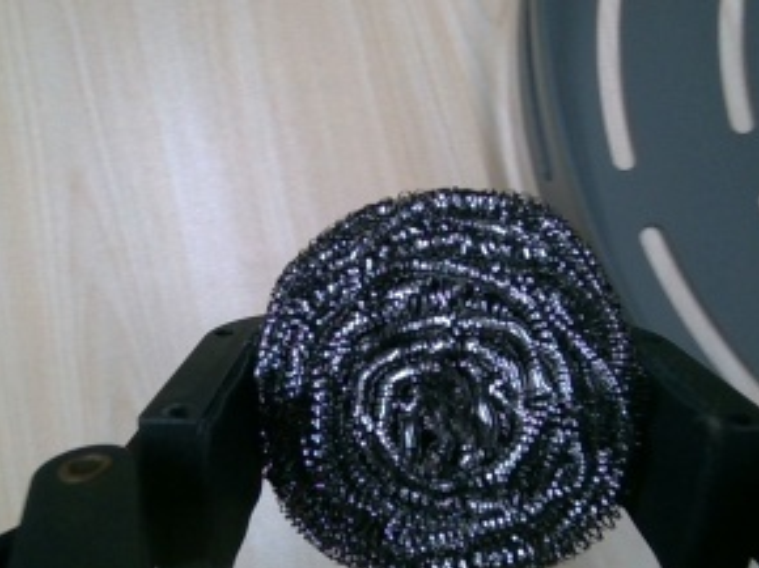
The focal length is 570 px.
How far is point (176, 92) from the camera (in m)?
0.21
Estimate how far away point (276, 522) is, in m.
0.20
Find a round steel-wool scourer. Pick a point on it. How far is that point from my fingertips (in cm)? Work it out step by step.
Where the fingertips would meet: at (418, 347), depth ≈ 11.2 cm
Round steel-wool scourer: at (448, 372), depth ≈ 6.6 cm
Forward = object depth - fingertip depth = 6.6 - 11.2 = -4.6 cm
Right of the fingertips ≈ 0.0 cm
Down from the fingertips ≈ 0.0 cm
Total distance = sqrt(forward^2 + right^2 + down^2) = sqrt((-4.6)^2 + 0.0^2 + 0.0^2) = 4.6 cm
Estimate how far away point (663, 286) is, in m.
0.19
